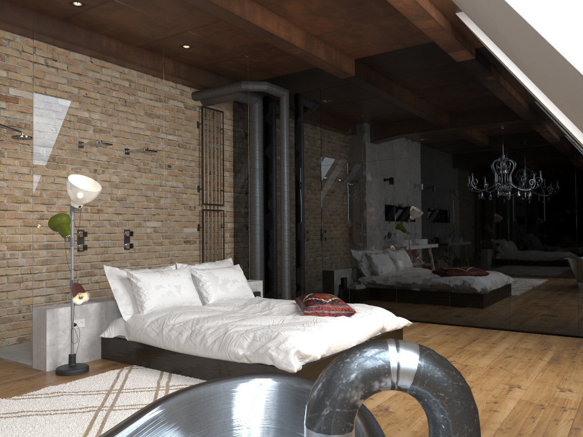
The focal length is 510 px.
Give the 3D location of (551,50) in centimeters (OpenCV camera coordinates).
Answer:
(45, -29, 89)

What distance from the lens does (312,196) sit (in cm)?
711

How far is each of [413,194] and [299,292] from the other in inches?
84.0

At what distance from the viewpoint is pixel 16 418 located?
10.0ft

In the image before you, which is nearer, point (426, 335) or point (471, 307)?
point (426, 335)

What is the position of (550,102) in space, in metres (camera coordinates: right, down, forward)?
(2.23, -1.00, 4.44)

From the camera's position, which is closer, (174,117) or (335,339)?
(335,339)

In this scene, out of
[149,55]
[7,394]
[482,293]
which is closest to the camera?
[7,394]

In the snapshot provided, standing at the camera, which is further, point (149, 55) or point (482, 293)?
point (482, 293)

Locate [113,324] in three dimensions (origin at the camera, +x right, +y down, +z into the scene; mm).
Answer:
(-1540, 916, 4450)

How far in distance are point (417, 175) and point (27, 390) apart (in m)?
4.63

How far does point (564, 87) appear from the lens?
1271 mm

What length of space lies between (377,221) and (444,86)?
71.1 inches

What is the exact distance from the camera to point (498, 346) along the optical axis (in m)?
4.87

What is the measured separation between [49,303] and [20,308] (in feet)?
3.62

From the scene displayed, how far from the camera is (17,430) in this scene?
287 cm

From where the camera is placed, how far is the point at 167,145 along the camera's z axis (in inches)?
216

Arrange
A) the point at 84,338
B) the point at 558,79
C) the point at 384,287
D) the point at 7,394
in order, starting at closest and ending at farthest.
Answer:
the point at 558,79 → the point at 7,394 → the point at 84,338 → the point at 384,287

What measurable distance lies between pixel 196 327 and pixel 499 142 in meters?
3.88

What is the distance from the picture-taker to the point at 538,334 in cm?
546

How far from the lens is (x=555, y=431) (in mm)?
2804

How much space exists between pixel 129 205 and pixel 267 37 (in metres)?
2.25

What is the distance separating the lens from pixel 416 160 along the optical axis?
6263 mm
